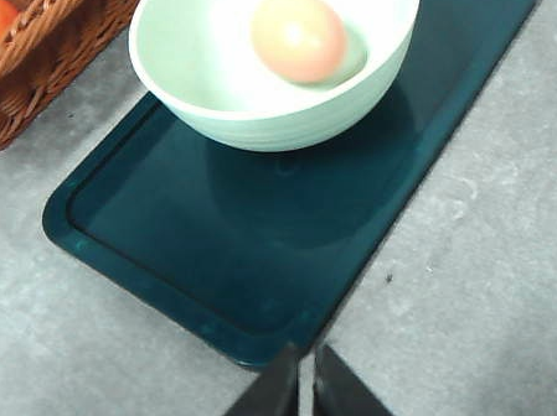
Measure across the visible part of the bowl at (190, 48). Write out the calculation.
Real size ~ 12.3 cm
Edges: (129, 41), (408, 41)
Size in the image = 408 - 129 = 279 px
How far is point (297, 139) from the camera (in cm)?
24.2
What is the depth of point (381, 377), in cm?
22.6
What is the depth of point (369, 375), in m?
0.227
